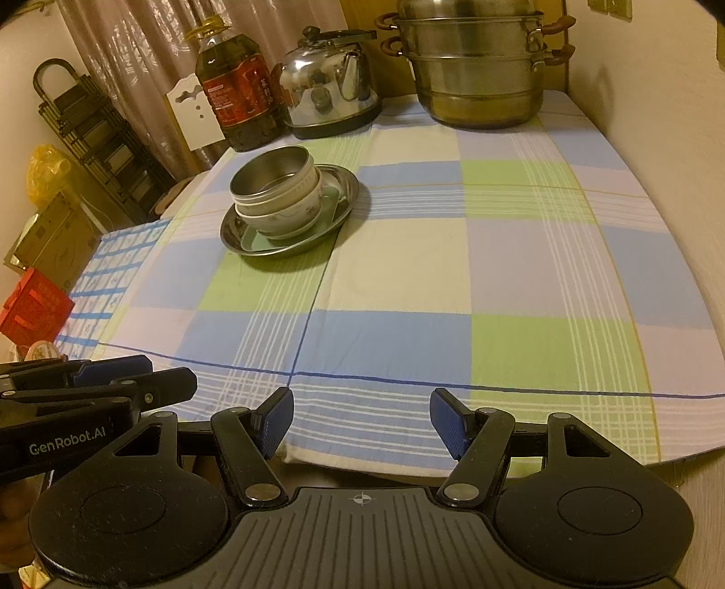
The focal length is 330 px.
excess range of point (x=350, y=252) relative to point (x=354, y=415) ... 12.5 cm
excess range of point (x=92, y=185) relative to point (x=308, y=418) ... 122.0 cm
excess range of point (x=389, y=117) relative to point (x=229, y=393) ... 30.0 cm
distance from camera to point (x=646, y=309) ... 25.8 cm
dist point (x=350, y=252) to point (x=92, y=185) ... 212.8 cm
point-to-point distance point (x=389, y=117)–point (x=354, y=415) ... 61.9 cm
